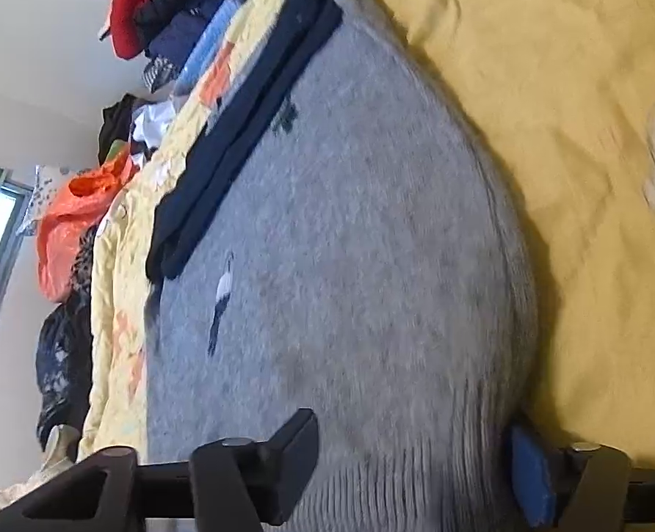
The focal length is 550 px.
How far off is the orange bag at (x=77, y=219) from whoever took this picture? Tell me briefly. Close to 116.5 cm.
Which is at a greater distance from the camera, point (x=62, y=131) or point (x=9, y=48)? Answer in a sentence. That would be point (x=62, y=131).
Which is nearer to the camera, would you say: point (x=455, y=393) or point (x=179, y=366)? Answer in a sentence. The closer one is point (x=455, y=393).
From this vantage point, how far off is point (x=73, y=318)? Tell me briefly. Roughly 94.1 cm from the viewpoint.
